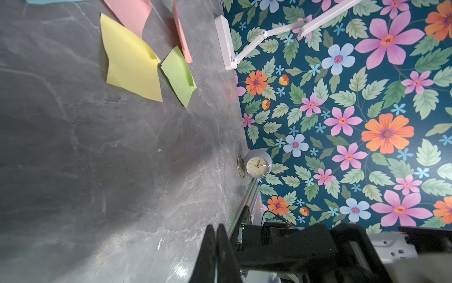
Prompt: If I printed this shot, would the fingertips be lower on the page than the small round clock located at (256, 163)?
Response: yes

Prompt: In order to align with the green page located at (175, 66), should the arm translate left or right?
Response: left

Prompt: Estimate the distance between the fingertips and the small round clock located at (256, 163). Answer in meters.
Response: 0.42 m

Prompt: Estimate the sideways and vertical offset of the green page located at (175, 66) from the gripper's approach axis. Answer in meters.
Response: left 0.07 m and up 0.07 m

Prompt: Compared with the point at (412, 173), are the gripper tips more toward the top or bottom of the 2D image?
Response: bottom

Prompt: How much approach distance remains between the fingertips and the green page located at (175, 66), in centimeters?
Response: 23 cm

